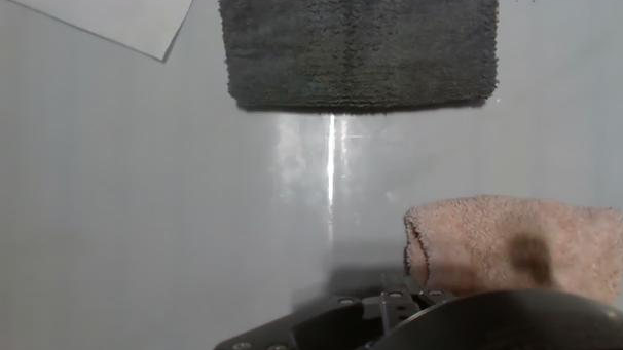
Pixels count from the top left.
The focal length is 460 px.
Estimate, in the real 3D scene, the distance from pixel (x=527, y=265) to pixel (x=601, y=187).
97 mm
What is the distance between the camera and pixel (x=132, y=234)?
364 mm
What distance separates pixel (x=527, y=265) from the camera?
310 mm
Work out how far pixel (x=601, y=187) is from the camera's viewpoint.
348 mm
Pixel (x=427, y=169) is less than 170 mm from camera, true?
No
Pixel (x=402, y=210): less than 200 mm from camera?
No
I need the actual distance from pixel (x=214, y=325) to pixel (x=402, y=210), not the on-screen one.
169 mm
